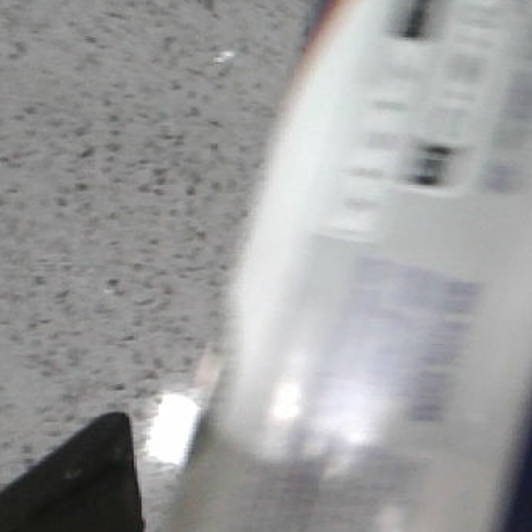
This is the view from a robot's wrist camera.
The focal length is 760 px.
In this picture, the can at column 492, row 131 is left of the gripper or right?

Right.

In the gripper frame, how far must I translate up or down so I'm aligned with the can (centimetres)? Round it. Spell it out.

Five centimetres up.

